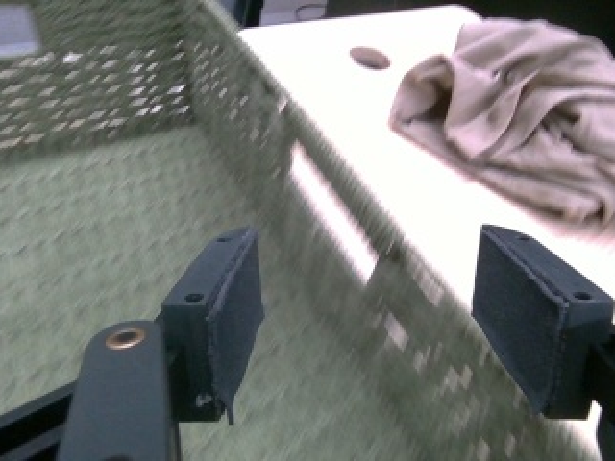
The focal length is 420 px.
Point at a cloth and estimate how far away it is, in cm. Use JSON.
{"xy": [539, 110], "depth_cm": 34.3}
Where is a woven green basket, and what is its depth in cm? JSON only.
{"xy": [106, 143], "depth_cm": 31.1}
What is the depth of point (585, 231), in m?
0.37
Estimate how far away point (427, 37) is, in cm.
53.6
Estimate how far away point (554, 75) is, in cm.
34.6
